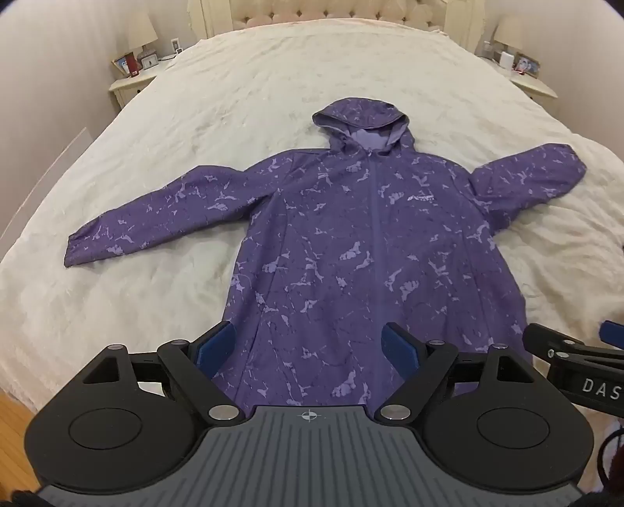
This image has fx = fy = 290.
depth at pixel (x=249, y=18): 1202mm
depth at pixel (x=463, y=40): 1173mm
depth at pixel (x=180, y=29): 1249mm
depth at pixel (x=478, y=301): 347mm
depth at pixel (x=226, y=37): 1130mm
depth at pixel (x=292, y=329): 341mm
